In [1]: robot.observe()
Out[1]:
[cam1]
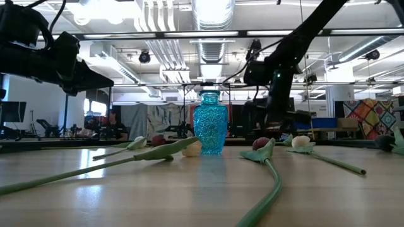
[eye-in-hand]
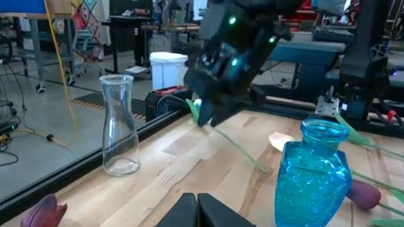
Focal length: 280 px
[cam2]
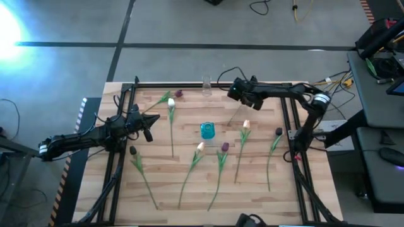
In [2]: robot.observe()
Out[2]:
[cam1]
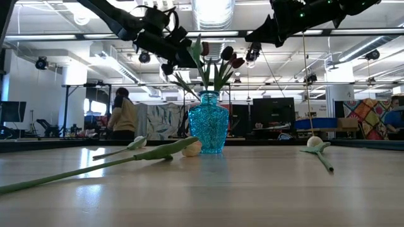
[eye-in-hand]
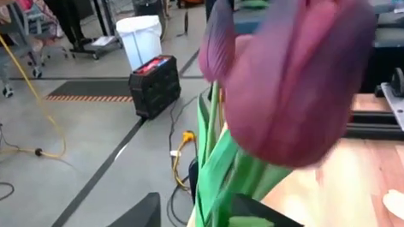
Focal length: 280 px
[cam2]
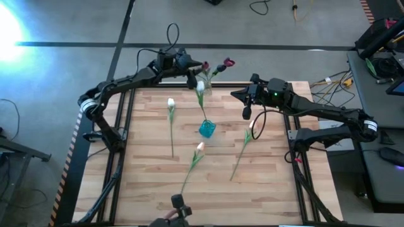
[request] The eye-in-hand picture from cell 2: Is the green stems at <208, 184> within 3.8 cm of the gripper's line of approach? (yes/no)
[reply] Yes
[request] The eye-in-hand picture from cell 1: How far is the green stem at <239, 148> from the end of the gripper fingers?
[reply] 43.0 cm.
